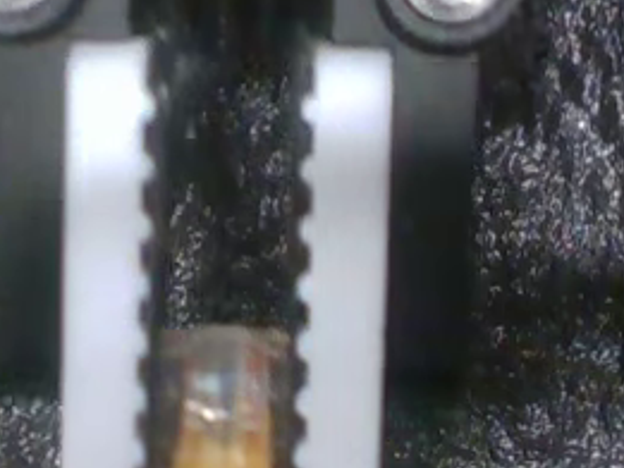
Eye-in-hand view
From the lens, the surface at <539, 259> is about 37.1 cm away.
The distance from the camera to the surface at <558, 225> is 37.2 cm.
The camera is separated from the surface at <249, 292> by 37.5 cm.
Seen from the camera, the surface at <192, 51> lies at a depth of 39.1 cm.
The surface at <551, 228> sits 37.2 cm from the camera.
The distance from the surface at <534, 244> to the surface at <178, 17> is 11.2 cm.
